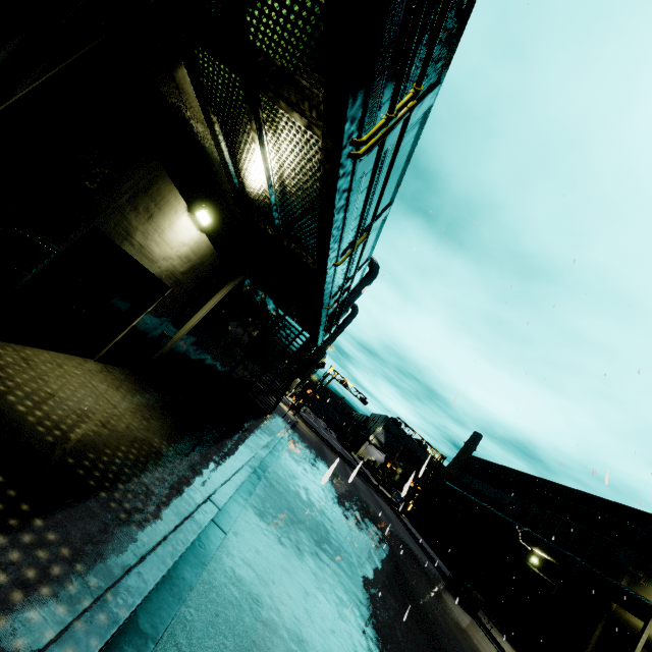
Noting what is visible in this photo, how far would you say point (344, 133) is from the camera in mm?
3076

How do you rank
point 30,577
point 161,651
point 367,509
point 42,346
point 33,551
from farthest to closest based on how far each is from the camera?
point 367,509, point 42,346, point 161,651, point 33,551, point 30,577

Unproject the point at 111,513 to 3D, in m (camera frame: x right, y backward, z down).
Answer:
(-2.66, -4.04, 2.33)

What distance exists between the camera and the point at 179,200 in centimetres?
629

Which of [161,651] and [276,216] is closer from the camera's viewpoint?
[161,651]

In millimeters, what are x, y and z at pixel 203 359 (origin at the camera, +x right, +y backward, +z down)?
(-4978, -13219, 1343)

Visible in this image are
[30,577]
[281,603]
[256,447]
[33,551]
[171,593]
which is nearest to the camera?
[30,577]

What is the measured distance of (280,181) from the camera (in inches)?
218

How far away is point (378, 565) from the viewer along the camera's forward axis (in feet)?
41.7

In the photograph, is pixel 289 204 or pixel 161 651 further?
pixel 289 204

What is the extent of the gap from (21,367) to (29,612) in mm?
4024

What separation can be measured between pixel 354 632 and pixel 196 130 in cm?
1015

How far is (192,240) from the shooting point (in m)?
7.45

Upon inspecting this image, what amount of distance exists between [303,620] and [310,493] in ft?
28.5

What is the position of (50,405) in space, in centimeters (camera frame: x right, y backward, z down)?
(-417, -493, 121)

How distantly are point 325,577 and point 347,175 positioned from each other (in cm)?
901

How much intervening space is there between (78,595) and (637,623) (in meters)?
25.3

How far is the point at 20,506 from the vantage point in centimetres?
321

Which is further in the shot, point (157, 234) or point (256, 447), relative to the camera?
point (256, 447)

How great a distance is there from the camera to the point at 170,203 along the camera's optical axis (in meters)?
6.16

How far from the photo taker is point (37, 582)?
2760 millimetres

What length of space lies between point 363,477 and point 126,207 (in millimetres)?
42884

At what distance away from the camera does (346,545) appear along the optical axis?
1176 cm
